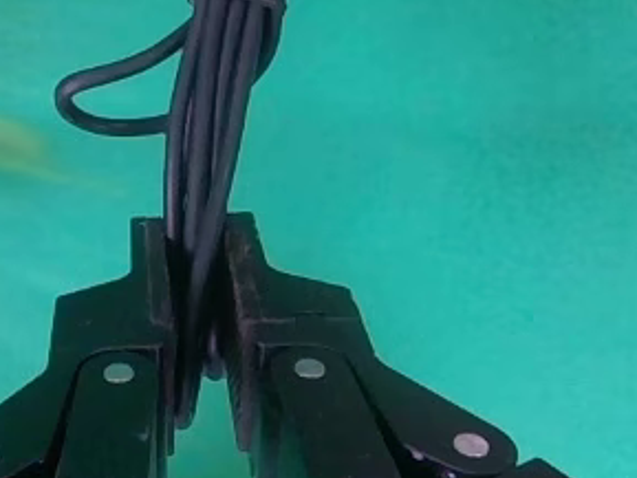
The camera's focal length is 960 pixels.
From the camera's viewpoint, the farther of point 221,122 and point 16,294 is point 16,294.
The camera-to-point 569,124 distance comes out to 31 cm.
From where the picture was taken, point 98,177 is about 24 cm away.
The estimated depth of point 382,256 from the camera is 29 cm.
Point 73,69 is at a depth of 24 cm.
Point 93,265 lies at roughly 25 cm from the camera.
